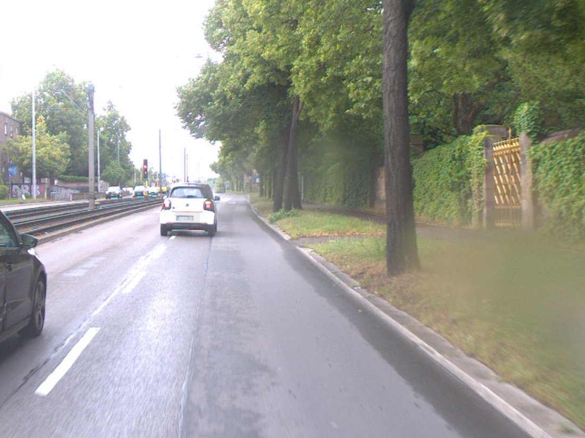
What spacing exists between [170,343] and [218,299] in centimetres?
324

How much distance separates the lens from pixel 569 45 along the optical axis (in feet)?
44.1

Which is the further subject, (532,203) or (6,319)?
(532,203)

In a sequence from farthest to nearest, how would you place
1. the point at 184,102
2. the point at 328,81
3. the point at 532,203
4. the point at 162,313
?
1. the point at 184,102
2. the point at 328,81
3. the point at 532,203
4. the point at 162,313

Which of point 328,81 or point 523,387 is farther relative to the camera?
point 328,81

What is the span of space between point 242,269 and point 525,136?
9.33 metres

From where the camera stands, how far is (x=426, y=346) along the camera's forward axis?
827cm

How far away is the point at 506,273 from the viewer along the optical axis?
38.5 ft

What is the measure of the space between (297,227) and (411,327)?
1779cm

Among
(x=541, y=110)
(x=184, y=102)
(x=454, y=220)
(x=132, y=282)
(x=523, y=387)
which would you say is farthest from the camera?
(x=184, y=102)

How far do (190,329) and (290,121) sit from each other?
30.9m

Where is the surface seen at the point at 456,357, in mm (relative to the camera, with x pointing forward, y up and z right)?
(7458, -1115, 1380)

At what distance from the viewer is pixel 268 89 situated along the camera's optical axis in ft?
132

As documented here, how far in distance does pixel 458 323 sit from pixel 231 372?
105 inches

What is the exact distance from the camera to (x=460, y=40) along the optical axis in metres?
14.4

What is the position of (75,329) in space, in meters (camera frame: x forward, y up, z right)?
(9.06, -1.12, -2.30)

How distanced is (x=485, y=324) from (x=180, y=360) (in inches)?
113

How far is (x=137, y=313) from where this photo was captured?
9.96m

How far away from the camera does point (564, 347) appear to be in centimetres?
702

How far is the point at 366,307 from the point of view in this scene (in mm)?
11142

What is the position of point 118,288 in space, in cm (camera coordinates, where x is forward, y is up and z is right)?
(1275, -99, -259)

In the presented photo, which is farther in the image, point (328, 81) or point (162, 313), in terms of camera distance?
point (328, 81)

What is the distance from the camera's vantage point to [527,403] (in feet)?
19.4
